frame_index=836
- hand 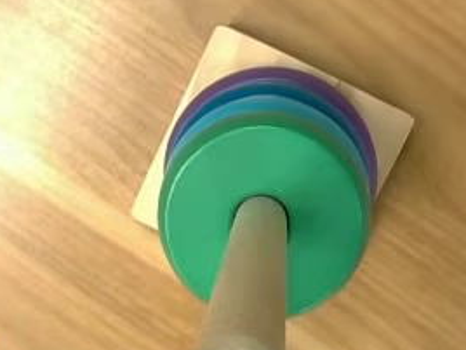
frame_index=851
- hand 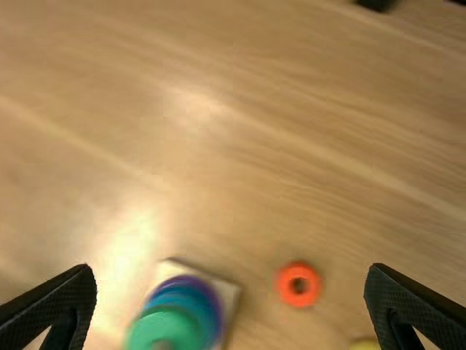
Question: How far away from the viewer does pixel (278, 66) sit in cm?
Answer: It's roughly 33.3 centimetres from the lens.

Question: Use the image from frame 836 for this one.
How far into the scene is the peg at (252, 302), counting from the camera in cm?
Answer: Looks like 11.4 centimetres.

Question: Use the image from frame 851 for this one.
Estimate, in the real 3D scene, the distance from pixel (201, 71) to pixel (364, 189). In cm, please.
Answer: 23.0 centimetres or so.

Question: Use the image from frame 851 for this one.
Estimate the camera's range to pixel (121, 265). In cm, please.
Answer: Roughly 31.0 centimetres.

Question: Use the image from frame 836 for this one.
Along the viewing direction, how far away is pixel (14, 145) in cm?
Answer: Depth: 28.7 centimetres.

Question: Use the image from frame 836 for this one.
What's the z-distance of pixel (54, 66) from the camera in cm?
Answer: It's 27.9 centimetres away.

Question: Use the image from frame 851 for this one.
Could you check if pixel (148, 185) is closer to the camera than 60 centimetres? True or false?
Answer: true

